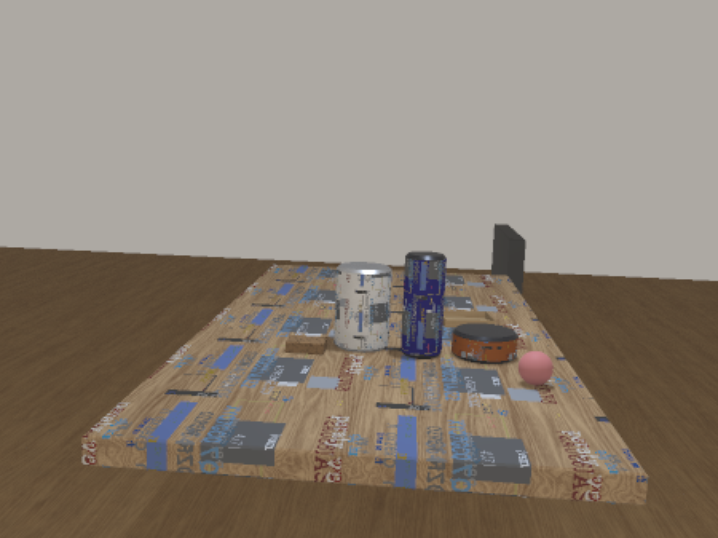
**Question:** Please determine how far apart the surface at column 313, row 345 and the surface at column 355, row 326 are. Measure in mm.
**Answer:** about 60mm

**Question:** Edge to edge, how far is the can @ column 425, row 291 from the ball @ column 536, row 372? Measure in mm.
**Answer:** about 121mm

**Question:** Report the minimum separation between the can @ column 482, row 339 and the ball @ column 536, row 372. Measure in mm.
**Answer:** about 61mm

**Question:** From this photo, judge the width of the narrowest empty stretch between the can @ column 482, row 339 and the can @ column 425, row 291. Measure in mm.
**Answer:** about 14mm

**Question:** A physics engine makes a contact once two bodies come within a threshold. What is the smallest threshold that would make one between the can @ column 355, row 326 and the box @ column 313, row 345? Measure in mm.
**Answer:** about 12mm

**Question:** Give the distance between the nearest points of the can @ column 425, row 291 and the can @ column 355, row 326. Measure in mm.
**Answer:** about 21mm

